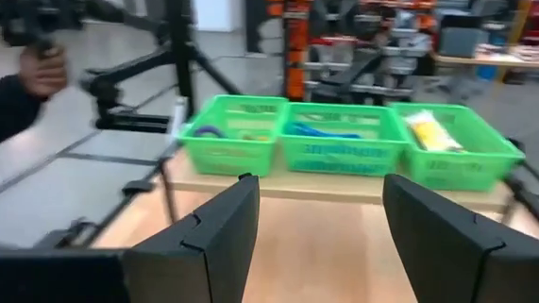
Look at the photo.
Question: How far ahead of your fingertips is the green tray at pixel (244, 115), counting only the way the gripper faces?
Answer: 36.5 cm ahead.

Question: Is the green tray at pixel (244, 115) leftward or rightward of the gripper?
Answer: The answer is left.

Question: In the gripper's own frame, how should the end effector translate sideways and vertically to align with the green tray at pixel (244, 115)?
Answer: Go 8.5 cm left and 8.5 cm down.

